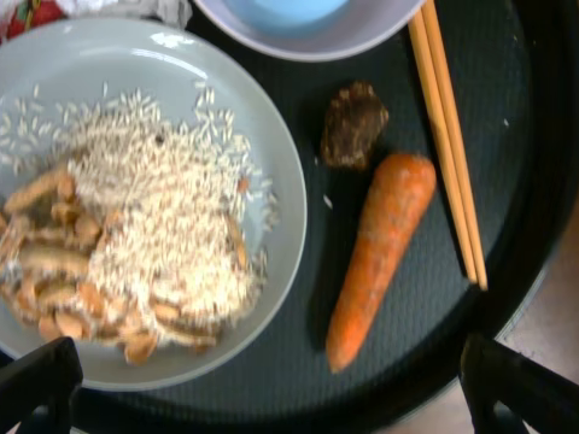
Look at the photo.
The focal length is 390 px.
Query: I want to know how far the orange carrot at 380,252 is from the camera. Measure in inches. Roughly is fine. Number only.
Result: 8
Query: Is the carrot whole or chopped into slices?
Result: The carrot is whole.
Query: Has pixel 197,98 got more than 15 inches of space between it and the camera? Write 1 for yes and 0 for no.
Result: 0
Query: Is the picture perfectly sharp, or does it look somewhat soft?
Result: The picture looks somewhat soft and slightly blurry.
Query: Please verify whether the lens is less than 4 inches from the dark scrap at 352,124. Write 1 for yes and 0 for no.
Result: 0
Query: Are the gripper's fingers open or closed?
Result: The gripper is open, with its two dark fingers far apart.
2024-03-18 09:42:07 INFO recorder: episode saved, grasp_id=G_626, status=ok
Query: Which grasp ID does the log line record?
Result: The log line records grasp ID G_626.
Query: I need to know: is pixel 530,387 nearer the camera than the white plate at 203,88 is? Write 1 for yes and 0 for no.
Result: 1
